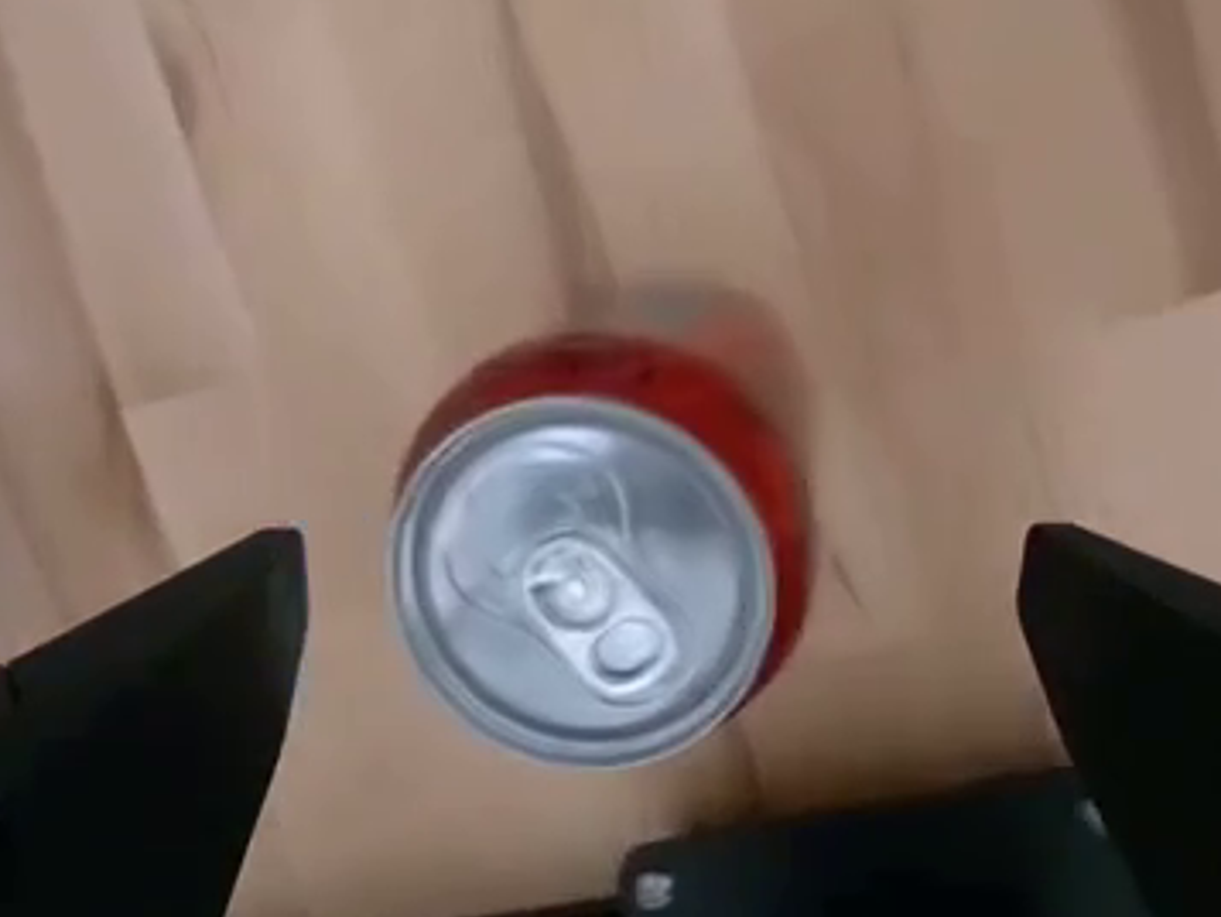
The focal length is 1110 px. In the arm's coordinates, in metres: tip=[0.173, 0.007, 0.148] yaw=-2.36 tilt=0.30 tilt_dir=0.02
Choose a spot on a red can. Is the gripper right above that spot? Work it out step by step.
Red can: pixel (589, 576)
Spot straight below the gripper: (716, 469)
Gap right in the image ≈ -0.017 m
Gap up in the image ≈ -0.016 m
Image right, in the arm's axes = (cos(yaw), sin(yaw)) = (cos(-2.36), sin(-2.36)) = (-0.710, -0.704)
Image up, in the arm's axes = (-sin(yaw), cos(yaw)) = (0.704, -0.710)
Move = gap right · image right + gap up · image up = -0.017 · (-0.710, -0.704) + (-0.016) · (0.704, -0.710) = (0.001, 0.023) m
New position = tip + move = (0.173, 0.007) + (0.001, 0.023) = (0.174, 0.030) m
Length of the move = √(0.001² + 0.023²) = 0.023 m
Lined up (within 0.02 m)? 0.023 ≥ 0.02, so no
